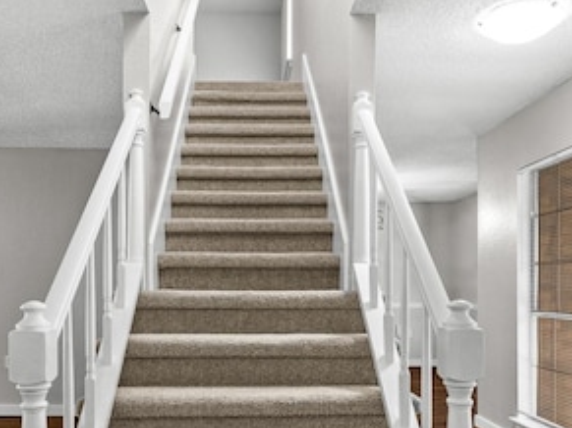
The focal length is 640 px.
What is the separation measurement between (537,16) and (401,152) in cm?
318

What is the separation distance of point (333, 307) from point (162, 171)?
1274 millimetres

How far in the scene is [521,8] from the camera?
2698 mm

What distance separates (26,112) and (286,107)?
1.85 m

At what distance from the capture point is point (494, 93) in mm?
4161

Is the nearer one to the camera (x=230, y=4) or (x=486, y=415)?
(x=486, y=415)

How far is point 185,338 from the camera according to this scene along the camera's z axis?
247 centimetres

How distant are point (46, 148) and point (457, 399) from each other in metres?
4.81

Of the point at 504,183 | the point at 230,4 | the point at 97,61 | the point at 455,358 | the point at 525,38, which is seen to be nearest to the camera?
the point at 455,358

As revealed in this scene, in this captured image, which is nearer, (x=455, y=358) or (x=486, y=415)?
(x=455, y=358)

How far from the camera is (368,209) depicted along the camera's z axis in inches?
110

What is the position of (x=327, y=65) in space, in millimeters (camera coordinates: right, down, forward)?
(239, -872, 3984)

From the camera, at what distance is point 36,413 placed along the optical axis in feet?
4.56

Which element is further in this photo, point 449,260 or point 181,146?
point 449,260

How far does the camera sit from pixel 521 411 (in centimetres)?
430

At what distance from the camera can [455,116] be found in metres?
4.74

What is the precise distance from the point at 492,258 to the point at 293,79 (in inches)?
91.3

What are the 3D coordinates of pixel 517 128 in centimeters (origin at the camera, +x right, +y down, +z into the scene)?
(159, -57, 459)

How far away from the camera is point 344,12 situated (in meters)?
3.32

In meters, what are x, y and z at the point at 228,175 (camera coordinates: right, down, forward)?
(-0.33, -0.21, 3.71)

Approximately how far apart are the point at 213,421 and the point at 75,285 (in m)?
0.77

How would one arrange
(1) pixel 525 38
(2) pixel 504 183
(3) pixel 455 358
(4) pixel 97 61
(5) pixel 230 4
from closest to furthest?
(3) pixel 455 358, (1) pixel 525 38, (4) pixel 97 61, (2) pixel 504 183, (5) pixel 230 4

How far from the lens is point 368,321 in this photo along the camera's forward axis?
8.40 feet
